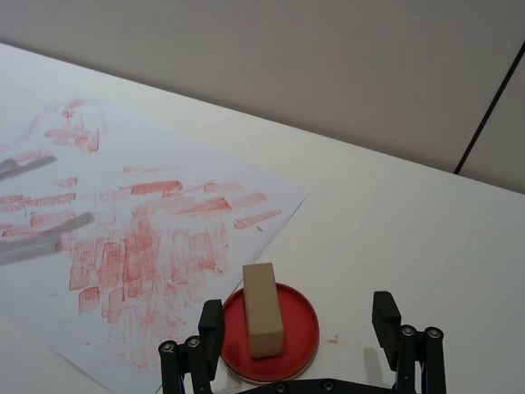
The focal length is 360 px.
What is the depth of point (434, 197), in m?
0.331
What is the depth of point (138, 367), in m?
0.211
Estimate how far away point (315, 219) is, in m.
0.306
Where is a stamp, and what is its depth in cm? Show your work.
Position in the image: (261, 308)
Endpoints: (257, 264), (268, 356)
Size in the image = sqrt((268 - 257)^2 + (356 - 264)^2) = 93 px
Actual size ≈ 5.5 cm
Depth = focal length * actual size / size in the image = 360 * 5.5 / 93 = 21.3 cm
